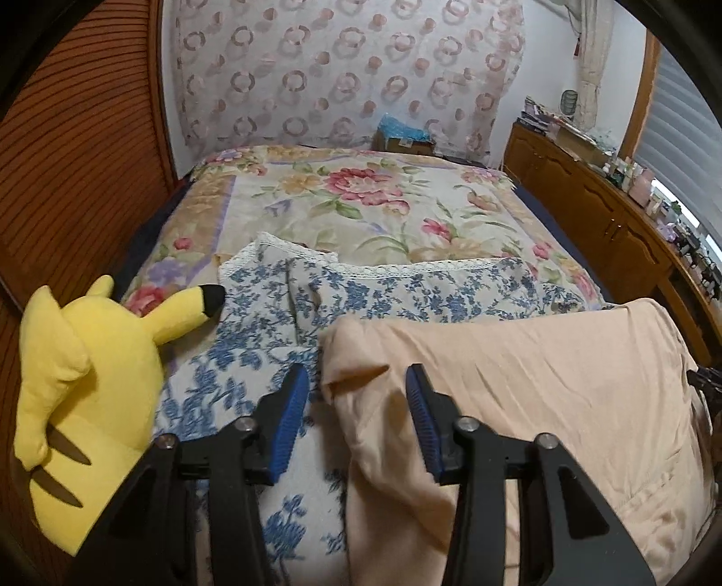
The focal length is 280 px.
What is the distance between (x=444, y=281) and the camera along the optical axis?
1.883 ft

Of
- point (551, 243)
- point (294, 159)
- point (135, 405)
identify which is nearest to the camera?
point (135, 405)

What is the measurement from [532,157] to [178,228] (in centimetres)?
205.0

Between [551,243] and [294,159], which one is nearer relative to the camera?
[551,243]

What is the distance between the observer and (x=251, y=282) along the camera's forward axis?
50.2 cm

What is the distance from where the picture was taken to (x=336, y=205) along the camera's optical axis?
0.765 metres

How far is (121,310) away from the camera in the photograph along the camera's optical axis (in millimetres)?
273

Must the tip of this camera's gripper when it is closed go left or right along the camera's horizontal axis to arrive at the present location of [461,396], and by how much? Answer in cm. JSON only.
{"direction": "right", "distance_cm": 5.9}

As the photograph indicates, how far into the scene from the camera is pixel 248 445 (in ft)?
0.223

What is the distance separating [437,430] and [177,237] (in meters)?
0.647

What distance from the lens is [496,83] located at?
1.257m

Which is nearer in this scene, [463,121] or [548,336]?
[548,336]

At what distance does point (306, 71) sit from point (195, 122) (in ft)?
2.520

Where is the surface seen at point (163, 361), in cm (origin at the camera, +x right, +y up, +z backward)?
(-30.4, -9.8, -35.0)

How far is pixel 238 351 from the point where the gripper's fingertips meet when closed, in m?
0.073

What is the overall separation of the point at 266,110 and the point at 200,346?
159.2 centimetres

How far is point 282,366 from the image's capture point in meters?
0.150

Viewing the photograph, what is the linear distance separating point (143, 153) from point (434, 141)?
1.694m

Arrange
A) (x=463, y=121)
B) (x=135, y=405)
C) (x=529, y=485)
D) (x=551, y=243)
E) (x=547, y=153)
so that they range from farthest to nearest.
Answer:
(x=463, y=121) > (x=547, y=153) > (x=551, y=243) > (x=135, y=405) > (x=529, y=485)

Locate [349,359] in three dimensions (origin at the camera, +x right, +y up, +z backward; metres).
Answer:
(-0.004, -0.026, -0.119)

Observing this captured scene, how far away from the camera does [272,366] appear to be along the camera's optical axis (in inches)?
5.87

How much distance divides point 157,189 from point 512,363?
3.237ft

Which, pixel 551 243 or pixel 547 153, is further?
pixel 547 153

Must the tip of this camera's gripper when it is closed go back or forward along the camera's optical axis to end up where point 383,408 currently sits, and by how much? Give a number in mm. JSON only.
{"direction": "back", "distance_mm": 23}

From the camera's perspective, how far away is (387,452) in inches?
3.81

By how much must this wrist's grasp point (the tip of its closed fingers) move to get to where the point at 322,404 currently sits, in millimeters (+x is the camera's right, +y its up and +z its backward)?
(-18, -21, -8)

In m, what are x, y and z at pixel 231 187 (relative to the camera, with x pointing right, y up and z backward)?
(-0.393, 0.349, -0.749)
